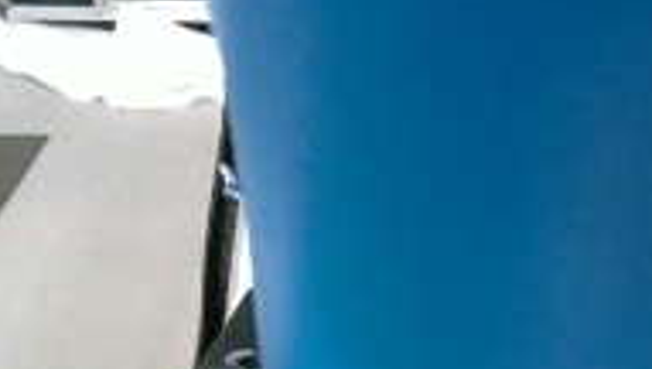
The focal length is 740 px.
### Let me know the depth of the point at (93, 346). Report lengths in cm. Use a full sentence.
The distance from the camera to the point at (93, 346) comes out to 115.4 centimetres.

### Order the point at (52, 172) and the point at (42, 333) by distance to the camera: which is closest? Use a full sentence.
In the depth comparison of the point at (52, 172) and the point at (42, 333), the closer one is the point at (42, 333).

### What's the distance to the point at (29, 298) from the camera position, in cm? Use a full sentence.
The distance from the camera to the point at (29, 298) comes out to 125.4 centimetres.

### Say which is more distant from the camera: the point at (578, 329) or the point at (22, 230). Use a full sentence.
Of the point at (578, 329) and the point at (22, 230), the one with the larger depth is the point at (22, 230).

### Can you tell how far the point at (564, 247) is from the camera, in cm? Use a full sentence.
In camera coordinates, the point at (564, 247) has a depth of 4.2 centimetres.

### From the point at (564, 247), how far is the point at (52, 172), in cm? Reply in plain English.
Straight-line distance, the point at (564, 247) to the point at (52, 172): 157.9 centimetres.

